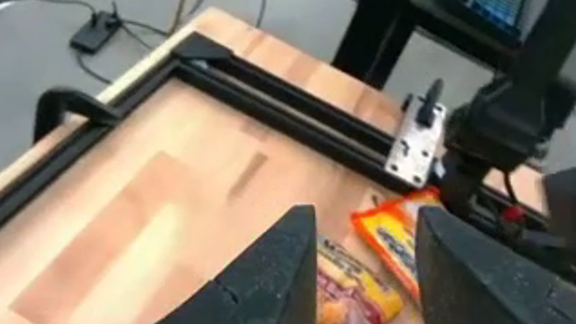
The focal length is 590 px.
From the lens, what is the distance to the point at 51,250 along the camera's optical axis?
0.515m

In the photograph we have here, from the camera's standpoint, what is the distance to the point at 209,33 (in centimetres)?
80.8

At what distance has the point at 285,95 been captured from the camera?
757 mm

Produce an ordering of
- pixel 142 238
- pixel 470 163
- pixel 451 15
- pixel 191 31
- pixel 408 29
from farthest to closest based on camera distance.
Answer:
pixel 408 29
pixel 451 15
pixel 191 31
pixel 470 163
pixel 142 238

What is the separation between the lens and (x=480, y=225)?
0.685 m

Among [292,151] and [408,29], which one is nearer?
[292,151]

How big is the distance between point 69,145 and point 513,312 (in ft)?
1.894

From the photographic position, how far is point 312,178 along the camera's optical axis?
675mm

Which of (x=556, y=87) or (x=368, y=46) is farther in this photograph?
(x=368, y=46)

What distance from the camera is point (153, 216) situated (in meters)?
0.573

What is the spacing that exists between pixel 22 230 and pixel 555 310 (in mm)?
525

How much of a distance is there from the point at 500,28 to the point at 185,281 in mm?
672

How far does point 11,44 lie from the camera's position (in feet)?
6.524

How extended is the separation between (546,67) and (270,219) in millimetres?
318

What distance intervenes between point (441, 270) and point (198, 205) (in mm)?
522

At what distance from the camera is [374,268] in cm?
61.3

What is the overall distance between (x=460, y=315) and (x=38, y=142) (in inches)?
22.65

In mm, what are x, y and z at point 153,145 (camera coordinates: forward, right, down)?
(638, -144, -18)

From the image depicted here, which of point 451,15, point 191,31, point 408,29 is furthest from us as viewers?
point 408,29

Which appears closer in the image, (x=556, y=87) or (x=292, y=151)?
(x=556, y=87)

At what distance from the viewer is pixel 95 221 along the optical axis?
54.9 centimetres

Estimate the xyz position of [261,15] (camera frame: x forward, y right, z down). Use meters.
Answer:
(2.580, -0.114, -0.652)

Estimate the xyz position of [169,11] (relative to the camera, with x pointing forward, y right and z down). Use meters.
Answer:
(2.389, -0.482, -0.616)
